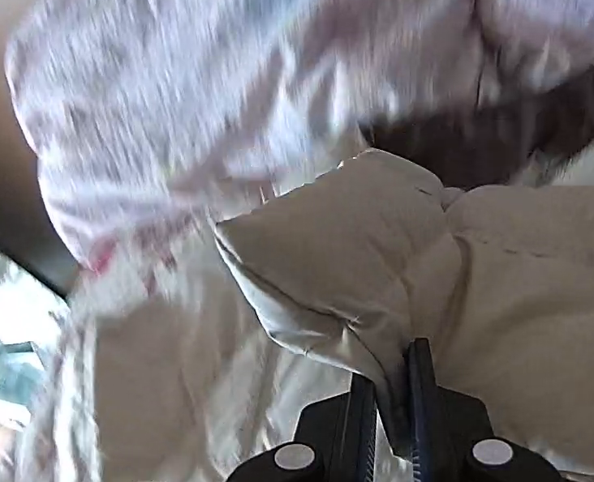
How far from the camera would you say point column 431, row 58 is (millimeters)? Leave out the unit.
317

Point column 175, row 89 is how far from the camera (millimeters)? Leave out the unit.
428

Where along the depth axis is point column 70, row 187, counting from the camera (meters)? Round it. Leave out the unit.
0.57

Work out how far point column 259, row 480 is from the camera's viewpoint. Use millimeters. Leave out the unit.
72

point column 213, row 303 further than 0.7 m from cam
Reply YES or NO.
NO.

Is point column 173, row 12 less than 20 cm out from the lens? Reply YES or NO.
NO.

